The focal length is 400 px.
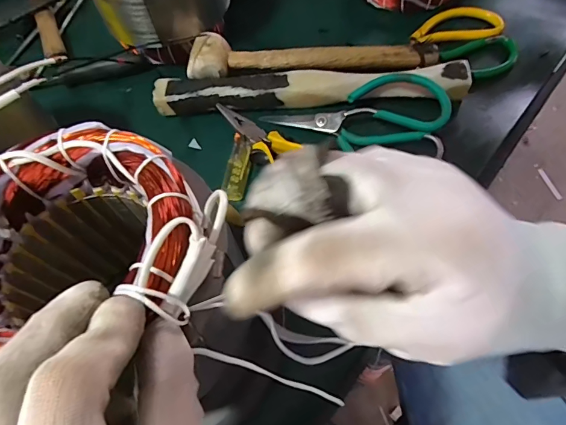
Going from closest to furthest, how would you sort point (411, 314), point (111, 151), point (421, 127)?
point (411, 314) → point (111, 151) → point (421, 127)

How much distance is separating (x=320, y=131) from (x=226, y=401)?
0.263 m

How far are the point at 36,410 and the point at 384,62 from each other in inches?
16.52

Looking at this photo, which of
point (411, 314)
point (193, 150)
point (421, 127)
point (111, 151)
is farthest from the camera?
point (193, 150)

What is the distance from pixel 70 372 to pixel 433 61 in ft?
1.412

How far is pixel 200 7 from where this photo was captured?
0.454 m

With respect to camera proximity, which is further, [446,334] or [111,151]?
[111,151]

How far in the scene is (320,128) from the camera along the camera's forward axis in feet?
1.351

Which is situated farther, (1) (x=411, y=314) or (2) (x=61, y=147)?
(2) (x=61, y=147)

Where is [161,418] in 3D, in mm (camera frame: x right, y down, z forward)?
(-46, 77, 152)

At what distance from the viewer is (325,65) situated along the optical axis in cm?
43.4

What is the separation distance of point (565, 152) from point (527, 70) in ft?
3.373

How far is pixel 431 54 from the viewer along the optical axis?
425 millimetres

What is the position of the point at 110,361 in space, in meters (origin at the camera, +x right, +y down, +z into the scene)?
(-0.056, 0.049, 0.132)

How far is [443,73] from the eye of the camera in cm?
40.4

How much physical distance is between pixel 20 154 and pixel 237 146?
22.5 cm

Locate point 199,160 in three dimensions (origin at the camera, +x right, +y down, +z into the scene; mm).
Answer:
(-87, -54, 421)

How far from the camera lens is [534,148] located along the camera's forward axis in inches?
53.45

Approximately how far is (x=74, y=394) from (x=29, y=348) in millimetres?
34

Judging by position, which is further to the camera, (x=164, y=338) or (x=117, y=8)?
(x=117, y=8)

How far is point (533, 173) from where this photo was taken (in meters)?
1.354

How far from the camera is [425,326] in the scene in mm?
151

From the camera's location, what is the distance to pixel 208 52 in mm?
431
